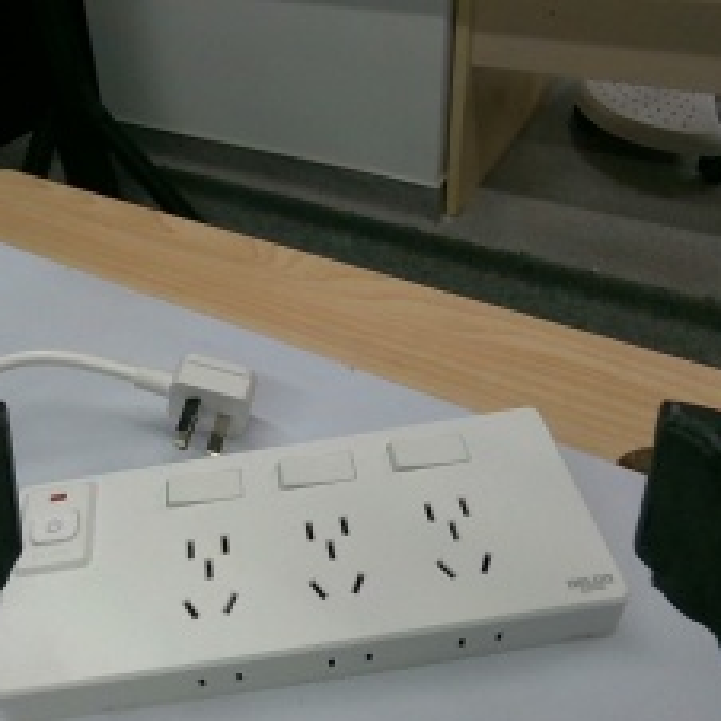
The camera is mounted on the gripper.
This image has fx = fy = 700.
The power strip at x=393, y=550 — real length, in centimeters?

20.9 cm

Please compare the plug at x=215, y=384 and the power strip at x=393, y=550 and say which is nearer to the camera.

The power strip

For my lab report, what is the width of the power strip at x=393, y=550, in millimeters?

87 mm

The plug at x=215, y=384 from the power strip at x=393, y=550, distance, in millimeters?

103 mm

